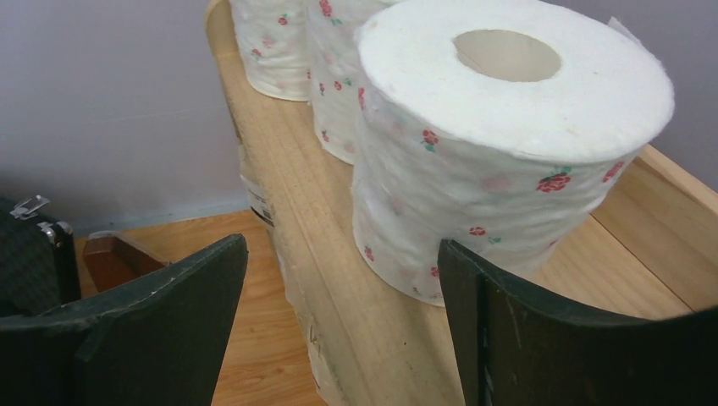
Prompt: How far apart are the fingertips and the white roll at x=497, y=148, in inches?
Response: I'd put it at 2.9 inches.

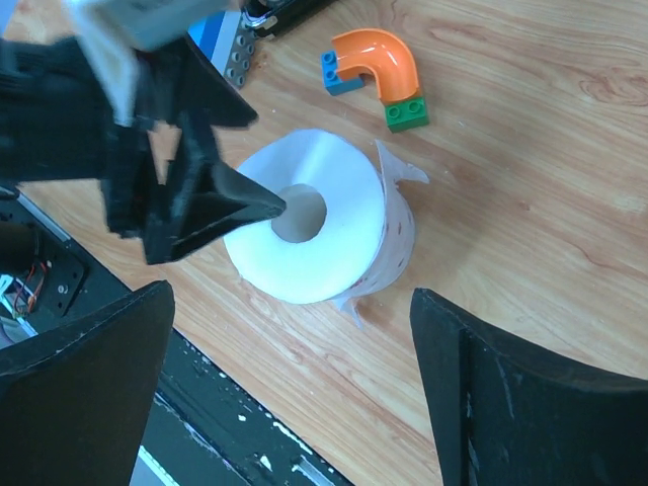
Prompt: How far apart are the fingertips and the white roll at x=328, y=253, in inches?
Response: I'd put it at 4.4 inches.

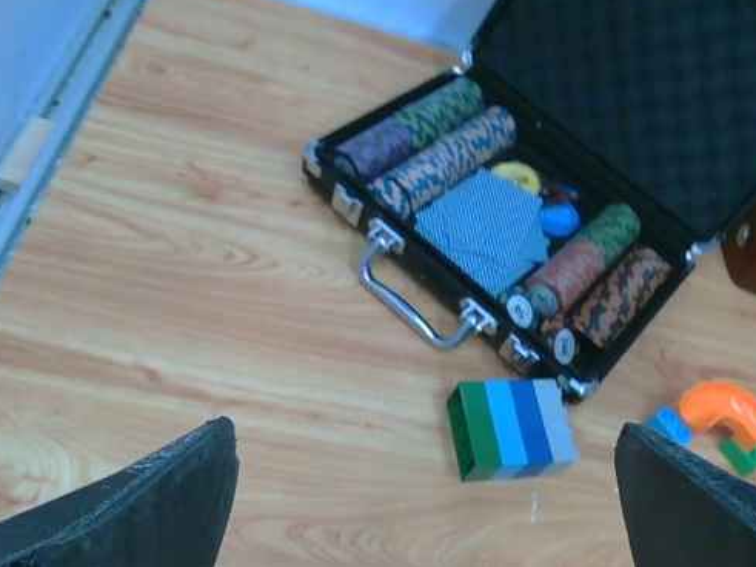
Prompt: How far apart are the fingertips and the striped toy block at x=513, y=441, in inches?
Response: I'd put it at 12.4 inches.

